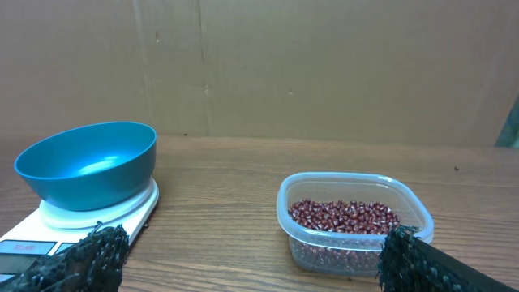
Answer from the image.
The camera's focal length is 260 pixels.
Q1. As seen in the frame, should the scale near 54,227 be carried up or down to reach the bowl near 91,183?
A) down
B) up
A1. B

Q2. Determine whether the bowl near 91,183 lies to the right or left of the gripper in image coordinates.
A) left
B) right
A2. A

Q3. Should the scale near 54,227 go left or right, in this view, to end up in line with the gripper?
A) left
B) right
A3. B

